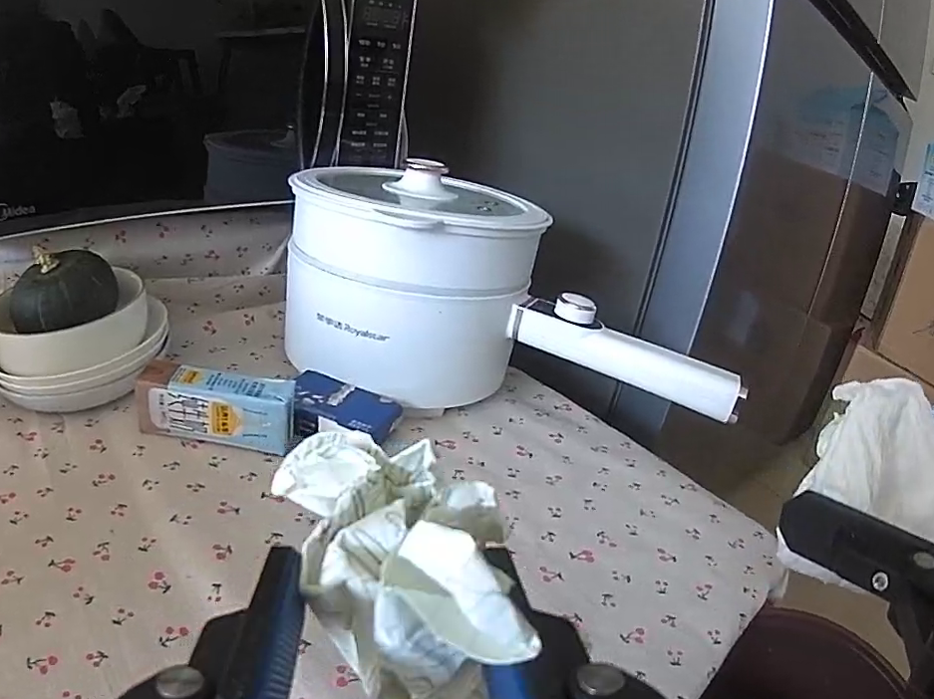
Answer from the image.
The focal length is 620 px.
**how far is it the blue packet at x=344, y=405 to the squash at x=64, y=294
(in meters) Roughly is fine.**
About 0.25 m apart.

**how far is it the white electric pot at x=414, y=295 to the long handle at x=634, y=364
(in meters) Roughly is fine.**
About 0.19 m apart.

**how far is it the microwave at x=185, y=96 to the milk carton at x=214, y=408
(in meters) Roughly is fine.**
About 0.30 m apart.

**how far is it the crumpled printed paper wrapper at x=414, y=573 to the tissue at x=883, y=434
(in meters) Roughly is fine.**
About 0.14 m apart.

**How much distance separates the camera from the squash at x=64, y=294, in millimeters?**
It's about 439 mm away.

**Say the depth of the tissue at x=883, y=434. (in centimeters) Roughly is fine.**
Approximately 13 cm.

